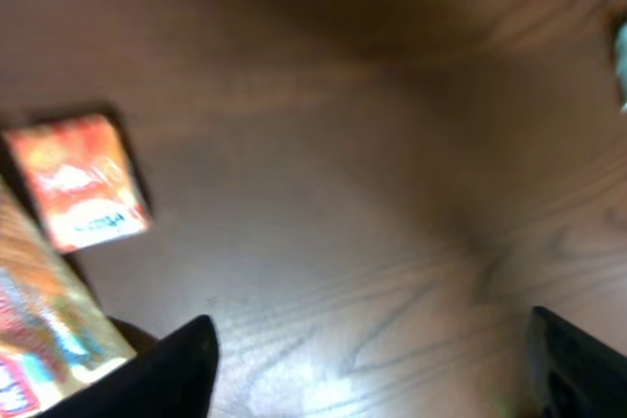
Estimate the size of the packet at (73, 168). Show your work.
Real span ≈ 7.5 cm
Opposite edges: (57, 123), (99, 242)
Span in the image = sqrt((99 - 57)^2 + (242 - 123)^2) = 126 px
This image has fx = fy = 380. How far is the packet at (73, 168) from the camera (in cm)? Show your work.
Distance = focal length * real span / span in the image = 380 * 7.5 / 126 = 22.6 cm
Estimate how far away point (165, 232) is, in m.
0.270
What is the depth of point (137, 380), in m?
0.063
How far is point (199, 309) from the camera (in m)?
0.283
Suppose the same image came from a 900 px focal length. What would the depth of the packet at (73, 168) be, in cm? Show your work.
Distance = focal length * real span / span in the image = 900 * 7.5 / 126 = 53.6 cm
